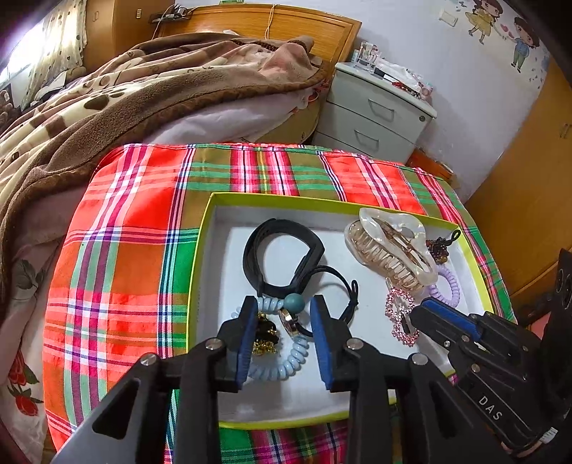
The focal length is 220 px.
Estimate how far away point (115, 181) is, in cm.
17.7
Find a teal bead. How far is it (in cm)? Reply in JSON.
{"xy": [295, 303], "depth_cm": 12.8}
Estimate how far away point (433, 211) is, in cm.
26.6
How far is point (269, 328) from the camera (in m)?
0.13
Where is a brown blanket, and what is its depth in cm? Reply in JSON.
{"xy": [136, 104], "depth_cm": 25.7}
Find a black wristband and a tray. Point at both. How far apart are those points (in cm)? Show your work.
Black wristband: at (269, 227), depth: about 16.9 cm
Tray: at (295, 402), depth: about 11.3 cm
Difference across the image: about 11.4 cm
Depth difference = 16.9 - 11.3 = 5.6 cm
Total distance = sqrt(difference across the image^2 + depth difference^2) = sqrt(11.4^2 + 5.6^2) = 12.7 cm
